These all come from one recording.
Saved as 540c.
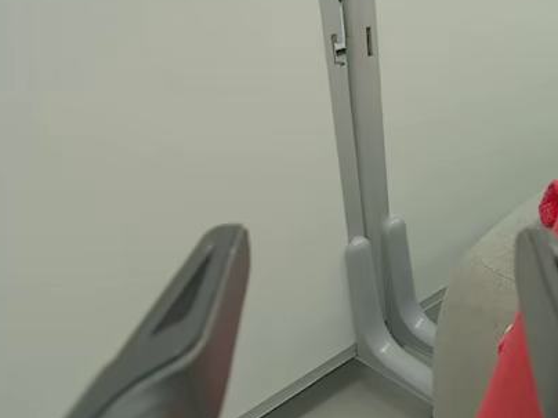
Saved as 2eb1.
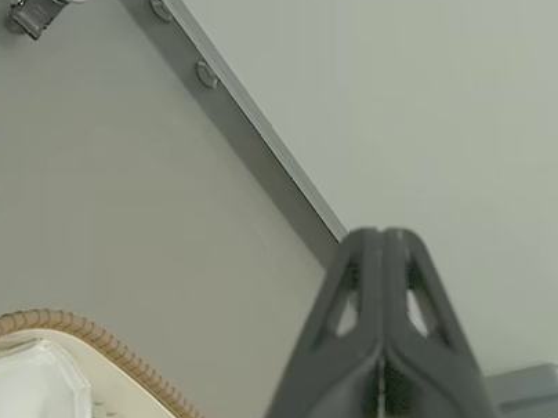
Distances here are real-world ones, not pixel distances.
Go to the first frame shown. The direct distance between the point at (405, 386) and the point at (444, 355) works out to 0.22 metres.
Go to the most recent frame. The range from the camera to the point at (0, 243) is 0.58 metres.
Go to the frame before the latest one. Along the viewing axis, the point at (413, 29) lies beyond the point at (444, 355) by 0.19 metres.
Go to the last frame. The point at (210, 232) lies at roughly 0.77 metres from the camera.
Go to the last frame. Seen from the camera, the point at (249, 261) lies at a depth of 0.81 metres.
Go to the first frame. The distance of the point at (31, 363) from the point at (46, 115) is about 0.23 metres.
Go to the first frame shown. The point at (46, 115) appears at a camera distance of 0.61 metres.
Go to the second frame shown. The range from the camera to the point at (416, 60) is 0.69 metres.
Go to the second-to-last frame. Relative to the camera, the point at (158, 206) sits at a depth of 0.69 metres.
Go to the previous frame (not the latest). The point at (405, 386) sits 0.86 metres from the camera.
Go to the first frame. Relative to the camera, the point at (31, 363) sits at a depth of 0.66 metres.
